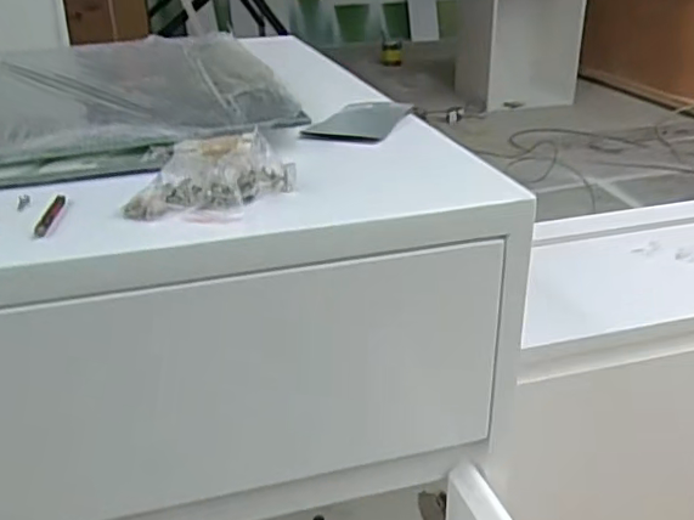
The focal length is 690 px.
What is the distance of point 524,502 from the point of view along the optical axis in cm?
97.0

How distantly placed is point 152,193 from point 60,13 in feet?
5.153

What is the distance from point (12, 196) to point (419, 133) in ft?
1.028

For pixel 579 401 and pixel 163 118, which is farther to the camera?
pixel 579 401

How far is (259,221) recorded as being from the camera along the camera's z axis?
433 mm

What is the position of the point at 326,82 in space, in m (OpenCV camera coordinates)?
(-0.024, -0.204, 0.794)

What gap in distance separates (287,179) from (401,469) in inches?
10.14

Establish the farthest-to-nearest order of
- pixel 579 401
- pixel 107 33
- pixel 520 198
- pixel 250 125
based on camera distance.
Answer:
pixel 107 33 > pixel 579 401 > pixel 250 125 > pixel 520 198

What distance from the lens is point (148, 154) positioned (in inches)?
20.37

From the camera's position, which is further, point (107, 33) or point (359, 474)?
point (107, 33)

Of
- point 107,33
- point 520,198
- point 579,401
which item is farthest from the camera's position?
point 107,33

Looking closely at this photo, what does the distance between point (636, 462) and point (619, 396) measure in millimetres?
110

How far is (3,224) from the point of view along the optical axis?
429 millimetres

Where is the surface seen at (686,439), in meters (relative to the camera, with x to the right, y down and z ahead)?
(0.523, 0.277, 1.073)

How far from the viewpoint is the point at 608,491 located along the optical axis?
1.028m

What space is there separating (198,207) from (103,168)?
0.374 feet

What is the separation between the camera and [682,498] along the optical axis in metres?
1.068

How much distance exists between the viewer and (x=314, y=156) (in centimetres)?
54.7

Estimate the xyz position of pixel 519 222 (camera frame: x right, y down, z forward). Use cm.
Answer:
(11.3, -2.4, 45.4)

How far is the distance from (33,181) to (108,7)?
8.094 ft

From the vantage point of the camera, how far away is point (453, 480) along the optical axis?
544 millimetres

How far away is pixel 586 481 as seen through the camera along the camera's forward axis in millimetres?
1015

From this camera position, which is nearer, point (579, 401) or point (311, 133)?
point (311, 133)
